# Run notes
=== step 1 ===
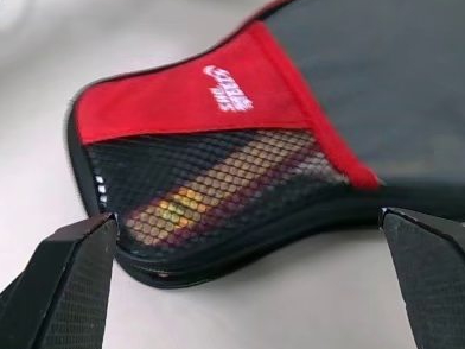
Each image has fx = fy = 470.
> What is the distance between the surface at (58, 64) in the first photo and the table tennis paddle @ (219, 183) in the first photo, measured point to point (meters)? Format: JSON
{"value_m": 0.152}
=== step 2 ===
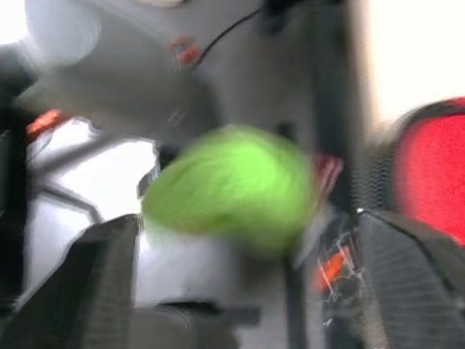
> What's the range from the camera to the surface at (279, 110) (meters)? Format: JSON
{"value_m": 0.949}
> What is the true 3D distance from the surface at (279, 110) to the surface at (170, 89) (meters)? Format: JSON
{"value_m": 0.559}
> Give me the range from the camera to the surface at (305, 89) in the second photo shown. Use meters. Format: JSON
{"value_m": 0.958}
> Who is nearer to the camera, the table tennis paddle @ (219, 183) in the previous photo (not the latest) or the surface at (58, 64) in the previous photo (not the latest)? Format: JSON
{"value": "table tennis paddle @ (219, 183) in the previous photo (not the latest)"}
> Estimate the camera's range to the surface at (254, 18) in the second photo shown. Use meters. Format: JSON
{"value_m": 0.999}
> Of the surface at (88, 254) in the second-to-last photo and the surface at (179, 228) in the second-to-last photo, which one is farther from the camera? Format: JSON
{"value": "surface at (179, 228) in the second-to-last photo"}
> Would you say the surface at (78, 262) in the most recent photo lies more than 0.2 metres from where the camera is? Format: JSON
{"value": false}
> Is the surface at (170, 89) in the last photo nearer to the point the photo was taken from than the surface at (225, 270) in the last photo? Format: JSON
{"value": true}
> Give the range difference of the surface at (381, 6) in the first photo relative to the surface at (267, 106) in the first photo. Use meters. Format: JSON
{"value_m": 0.049}
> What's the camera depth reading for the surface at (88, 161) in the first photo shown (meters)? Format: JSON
{"value_m": 0.222}
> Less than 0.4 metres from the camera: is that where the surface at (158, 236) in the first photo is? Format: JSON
{"value": true}
